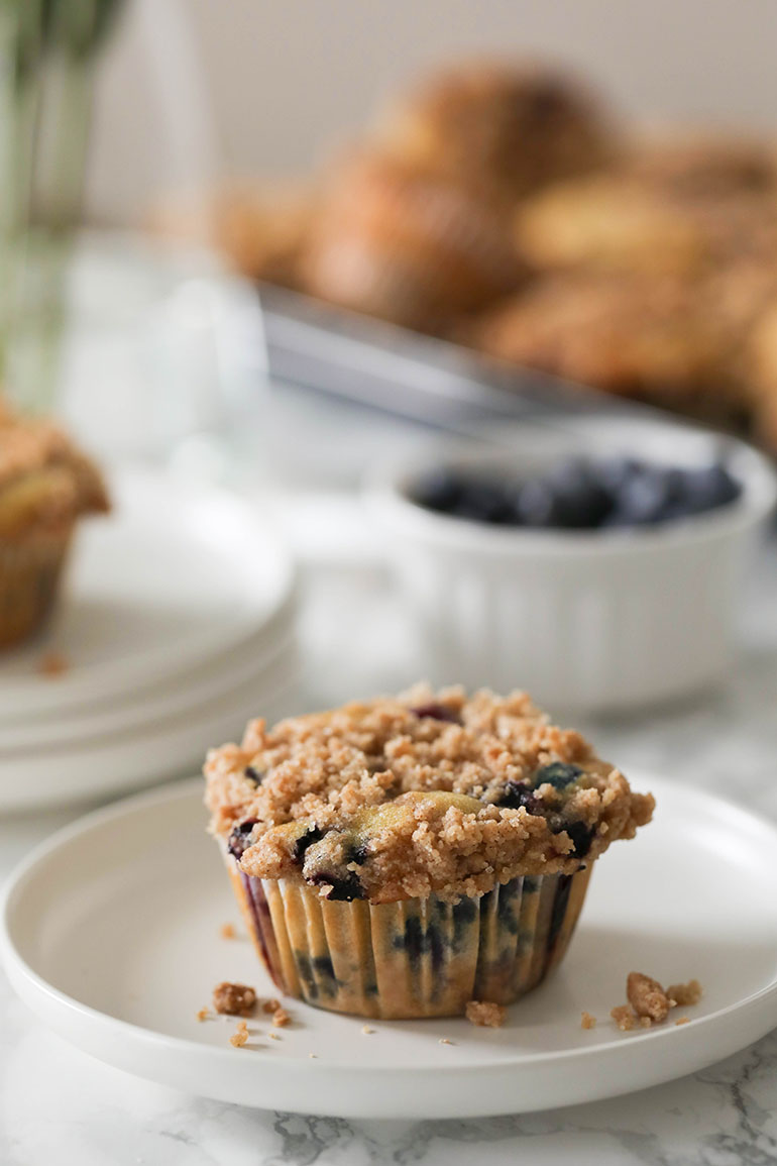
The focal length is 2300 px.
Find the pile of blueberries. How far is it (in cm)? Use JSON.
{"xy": [579, 495], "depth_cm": 57.4}
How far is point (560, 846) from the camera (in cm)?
40.2
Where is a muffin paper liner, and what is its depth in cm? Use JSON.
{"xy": [409, 942], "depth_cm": 40.6}
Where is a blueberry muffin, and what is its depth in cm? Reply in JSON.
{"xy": [415, 847], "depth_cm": 39.6}
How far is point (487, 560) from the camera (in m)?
0.558
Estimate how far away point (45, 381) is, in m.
0.659
